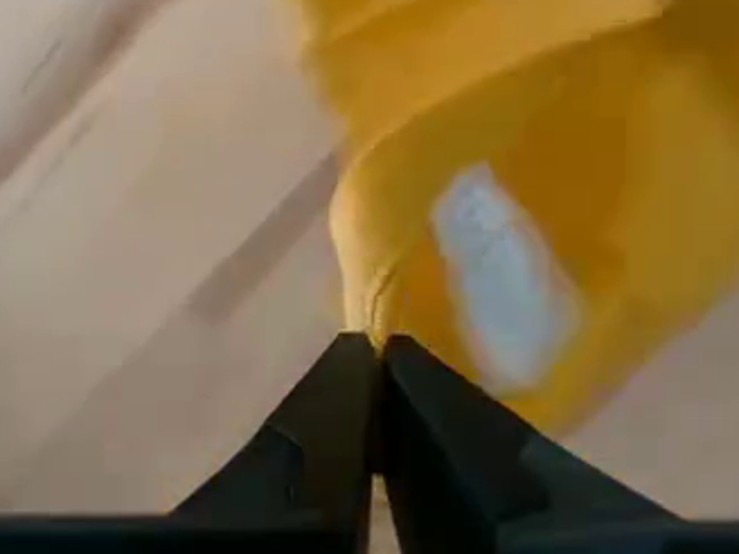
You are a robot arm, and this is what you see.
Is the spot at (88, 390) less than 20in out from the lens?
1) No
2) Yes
2)
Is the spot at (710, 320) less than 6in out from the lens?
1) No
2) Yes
1)
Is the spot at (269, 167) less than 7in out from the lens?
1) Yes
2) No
2)
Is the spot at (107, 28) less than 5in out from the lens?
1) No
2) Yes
1)
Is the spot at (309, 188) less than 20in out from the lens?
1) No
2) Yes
2)
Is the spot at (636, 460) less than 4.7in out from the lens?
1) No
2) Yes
1)
